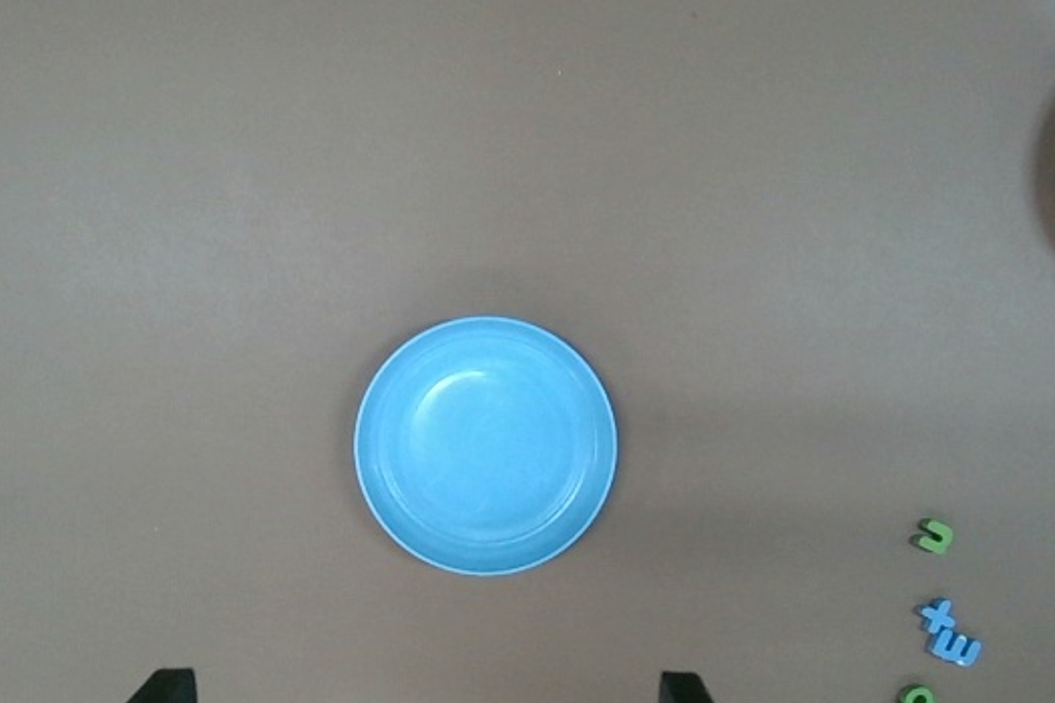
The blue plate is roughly 0.200 m across.
